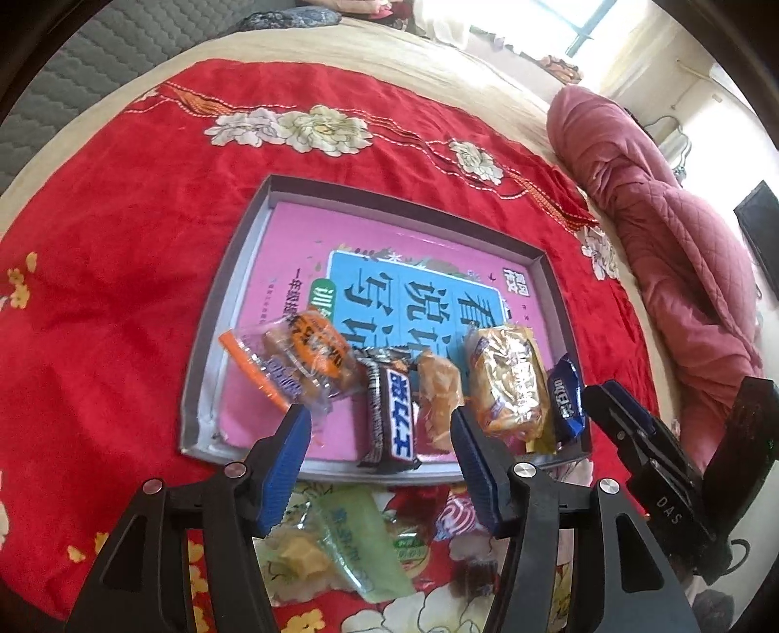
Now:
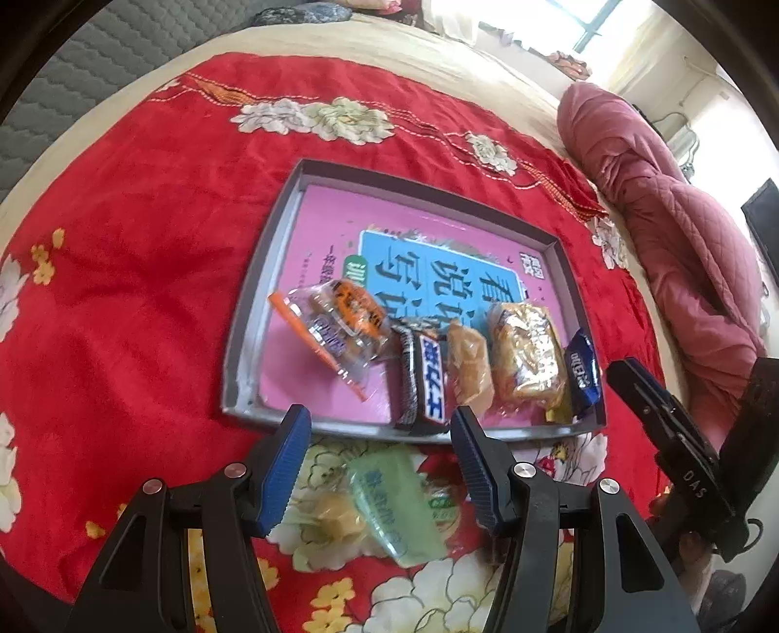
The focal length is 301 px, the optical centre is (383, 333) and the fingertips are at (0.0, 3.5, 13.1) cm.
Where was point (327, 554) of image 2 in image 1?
[294, 589]
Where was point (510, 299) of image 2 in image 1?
[490, 321]
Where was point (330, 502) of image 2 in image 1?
[295, 539]
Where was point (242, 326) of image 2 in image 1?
[202, 360]
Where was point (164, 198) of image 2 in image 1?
[131, 220]
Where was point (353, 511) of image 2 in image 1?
[319, 548]
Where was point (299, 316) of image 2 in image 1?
[251, 358]
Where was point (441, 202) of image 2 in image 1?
[419, 217]
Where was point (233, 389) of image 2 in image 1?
[192, 428]
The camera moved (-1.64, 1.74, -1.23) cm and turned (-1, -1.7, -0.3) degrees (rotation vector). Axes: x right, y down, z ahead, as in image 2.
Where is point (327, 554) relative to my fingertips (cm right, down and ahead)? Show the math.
In image 1: (294, 589)
Lens distortion: too large to triangulate
Depth: about 14.3 cm
Right of the camera: about -3.4 cm
Down from the camera: about 13.3 cm
Offset = (right, down, depth) - fingertips = (-3.4, 13.3, 14.3) - (0.0, 3.5, 13.1) = (-3.4, 9.8, 1.2) cm
Would closing now pinch that exact spot? no
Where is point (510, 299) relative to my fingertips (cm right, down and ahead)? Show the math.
In image 1: (490, 321)
Lens distortion: too large to triangulate
Depth: about 27.2 cm
Right of the camera: about 12.2 cm
Down from the camera: about -3.3 cm
Offset = (right, down, depth) - fingertips = (12.2, -3.3, 27.2) - (0.0, 3.5, 13.1) = (12.2, -6.8, 14.1) cm
Would closing now pinch that exact spot? no
